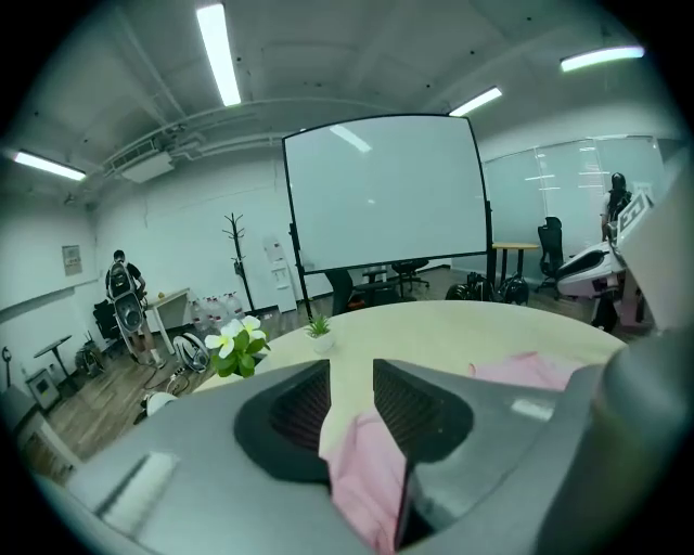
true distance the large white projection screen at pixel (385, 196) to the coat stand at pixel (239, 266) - 2.4 m
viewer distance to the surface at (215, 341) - 0.2 m
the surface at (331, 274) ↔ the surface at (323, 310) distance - 1.4 m
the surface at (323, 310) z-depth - 2.5 m
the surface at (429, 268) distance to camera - 3.9 m
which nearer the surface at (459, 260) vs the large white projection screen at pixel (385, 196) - the large white projection screen at pixel (385, 196)
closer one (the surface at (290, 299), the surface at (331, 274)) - the surface at (331, 274)
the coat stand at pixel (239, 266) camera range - 2.3 m
